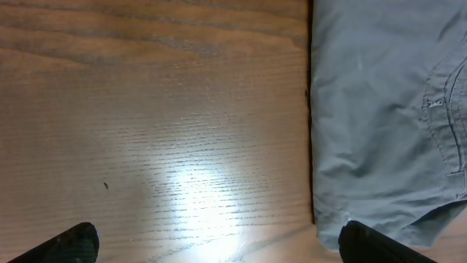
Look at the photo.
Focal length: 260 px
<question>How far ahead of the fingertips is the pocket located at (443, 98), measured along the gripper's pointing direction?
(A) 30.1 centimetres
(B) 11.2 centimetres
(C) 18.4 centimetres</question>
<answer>(C)</answer>
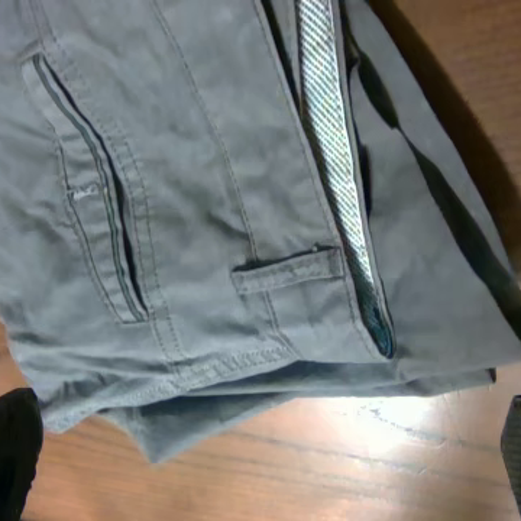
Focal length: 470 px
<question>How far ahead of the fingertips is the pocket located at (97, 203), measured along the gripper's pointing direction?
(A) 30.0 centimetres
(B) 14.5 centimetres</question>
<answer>(B)</answer>
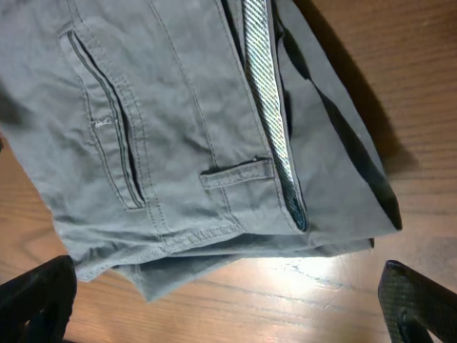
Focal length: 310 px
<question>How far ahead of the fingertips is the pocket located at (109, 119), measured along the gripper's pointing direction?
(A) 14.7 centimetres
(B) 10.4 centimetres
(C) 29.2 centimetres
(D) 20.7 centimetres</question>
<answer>(A)</answer>
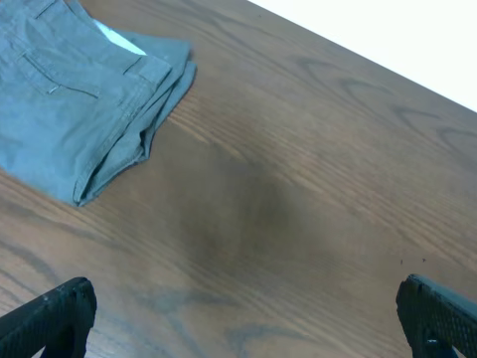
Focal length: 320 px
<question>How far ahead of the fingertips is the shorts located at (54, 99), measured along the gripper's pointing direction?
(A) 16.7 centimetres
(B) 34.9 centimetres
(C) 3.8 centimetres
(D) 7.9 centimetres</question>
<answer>(B)</answer>
